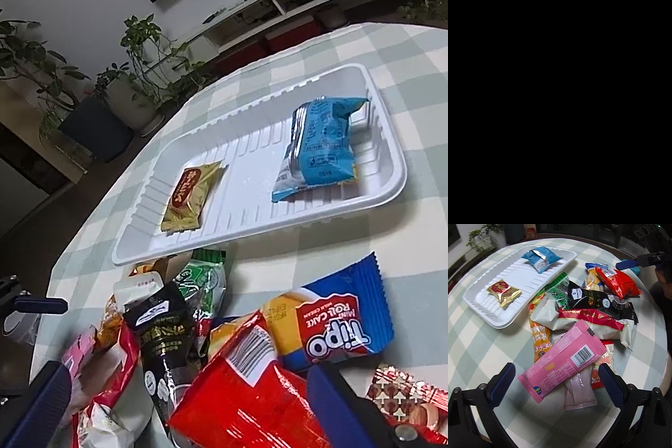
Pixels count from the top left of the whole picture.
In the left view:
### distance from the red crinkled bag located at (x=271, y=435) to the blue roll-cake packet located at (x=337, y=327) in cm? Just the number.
5.8

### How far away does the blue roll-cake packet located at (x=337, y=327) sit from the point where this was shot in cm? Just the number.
14.3

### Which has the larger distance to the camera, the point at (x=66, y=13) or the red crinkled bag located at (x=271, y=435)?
point at (x=66, y=13)

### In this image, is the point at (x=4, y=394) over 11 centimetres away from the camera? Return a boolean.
true

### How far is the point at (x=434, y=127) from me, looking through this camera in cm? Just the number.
21.0

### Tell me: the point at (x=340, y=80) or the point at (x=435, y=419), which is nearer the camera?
point at (x=435, y=419)

